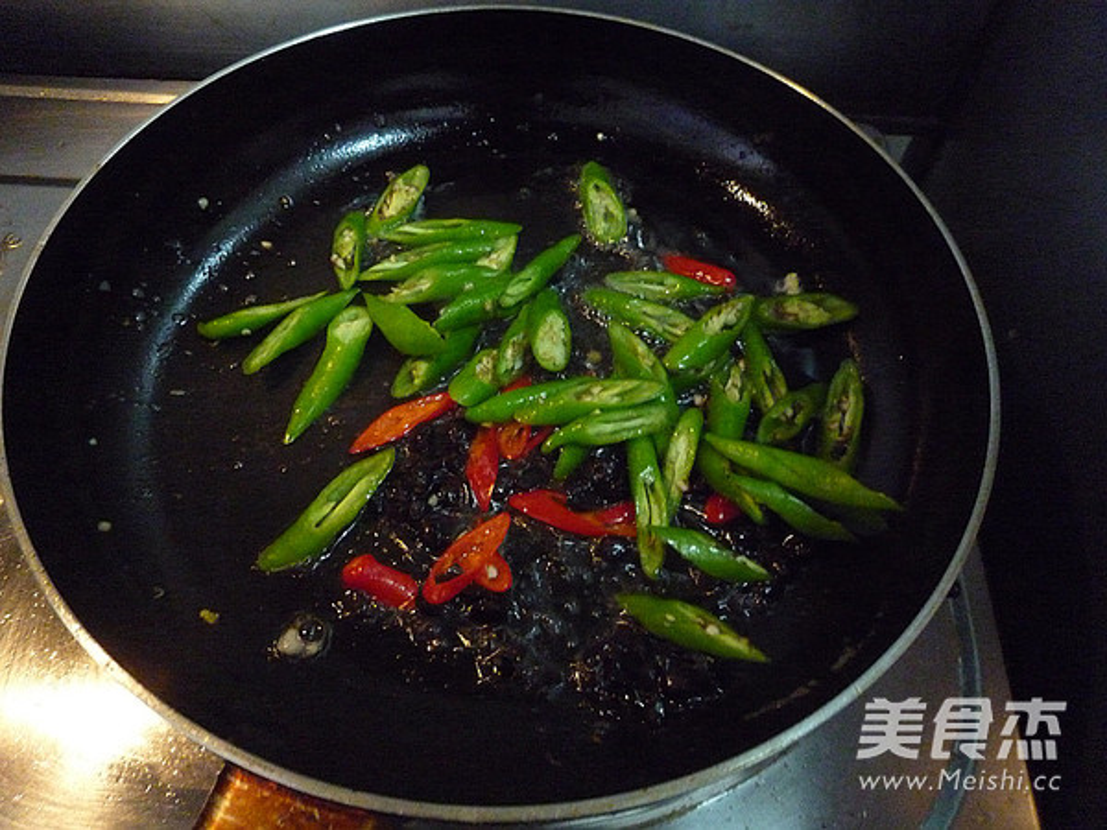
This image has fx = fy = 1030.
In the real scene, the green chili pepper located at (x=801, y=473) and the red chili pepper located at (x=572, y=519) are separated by 6 cm, point to point.
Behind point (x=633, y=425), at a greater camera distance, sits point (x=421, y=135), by 7 cm.
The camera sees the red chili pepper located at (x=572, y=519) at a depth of 28 cm.
